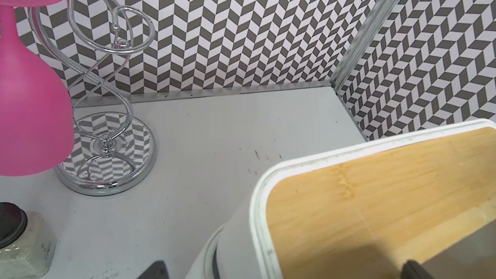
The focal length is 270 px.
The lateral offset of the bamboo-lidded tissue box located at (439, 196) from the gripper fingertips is 8.8 centimetres right.
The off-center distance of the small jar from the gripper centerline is 26.4 centimetres left.
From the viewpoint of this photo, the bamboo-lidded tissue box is 14.1 centimetres away.
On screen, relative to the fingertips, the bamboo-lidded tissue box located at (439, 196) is higher.
